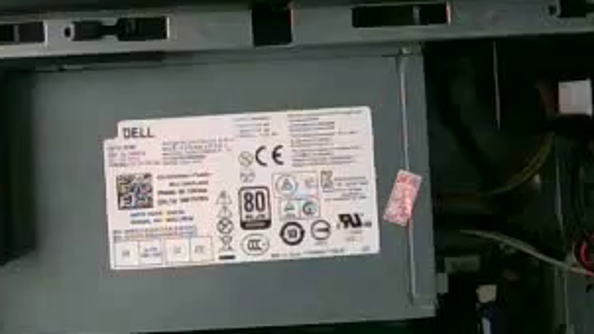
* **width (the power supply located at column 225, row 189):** 10.3 centimeters
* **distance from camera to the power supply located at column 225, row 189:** 22.2 centimeters
